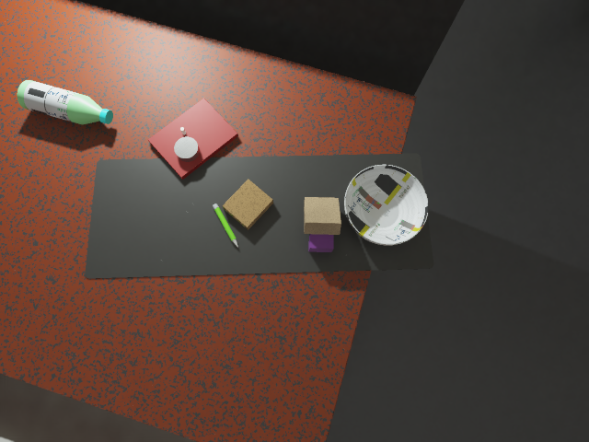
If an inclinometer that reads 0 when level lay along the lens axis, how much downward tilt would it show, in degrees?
74
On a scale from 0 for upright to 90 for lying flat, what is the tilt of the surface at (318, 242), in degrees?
89
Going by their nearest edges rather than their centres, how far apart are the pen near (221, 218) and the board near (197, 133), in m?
0.089
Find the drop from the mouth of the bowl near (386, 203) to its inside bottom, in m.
0.048
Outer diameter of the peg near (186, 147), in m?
0.050
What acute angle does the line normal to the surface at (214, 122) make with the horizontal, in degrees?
90
